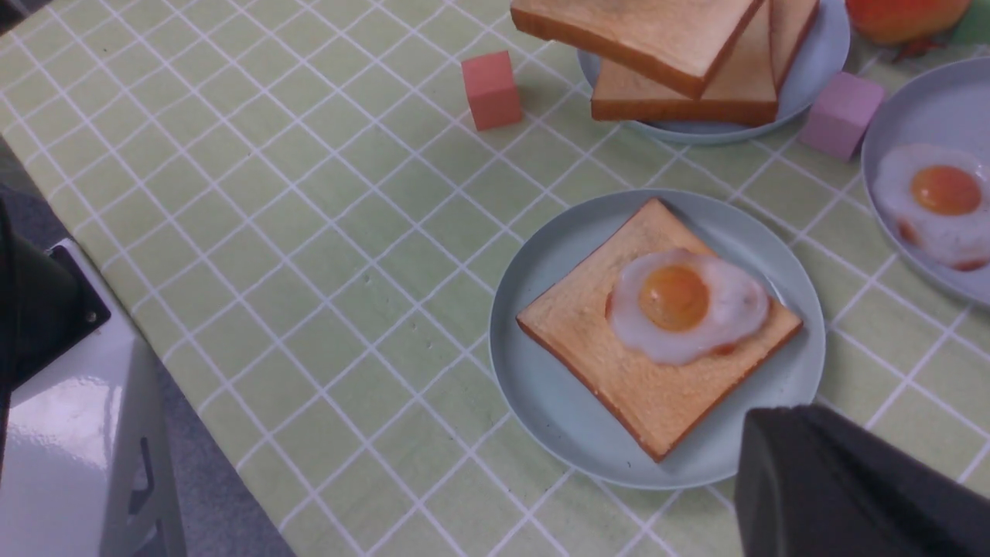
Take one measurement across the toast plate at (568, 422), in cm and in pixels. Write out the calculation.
True span ≈ 18.4 cm
Edge pixels: (540, 443), (766, 228)
Apparent span = √((766 − 540)² + (443 − 228)²) = 312 px
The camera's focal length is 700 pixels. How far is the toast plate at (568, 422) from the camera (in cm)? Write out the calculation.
Depth = focal length × true span ÷ apparent span = 700 × 18.4 ÷ 312 = 41.3 cm
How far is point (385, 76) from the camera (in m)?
0.550
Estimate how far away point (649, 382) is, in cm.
38.4
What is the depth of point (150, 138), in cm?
55.6
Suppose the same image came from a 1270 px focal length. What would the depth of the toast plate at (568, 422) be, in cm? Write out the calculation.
Depth = focal length × true span ÷ apparent span = 1270 × 18.4 ÷ 312 = 74.9 cm
